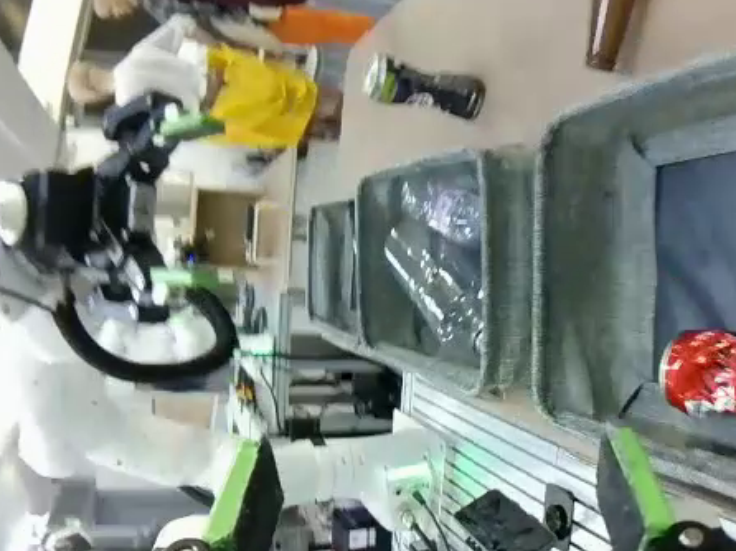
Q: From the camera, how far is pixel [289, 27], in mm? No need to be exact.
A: 2586 mm, roughly.
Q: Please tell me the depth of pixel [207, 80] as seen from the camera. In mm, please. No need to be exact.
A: It's about 2346 mm away.
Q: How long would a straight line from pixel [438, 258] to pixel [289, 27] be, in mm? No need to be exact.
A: roughly 2220 mm
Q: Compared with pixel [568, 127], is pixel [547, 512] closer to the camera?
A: No.
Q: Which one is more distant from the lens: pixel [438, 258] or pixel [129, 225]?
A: Farther: pixel [438, 258]
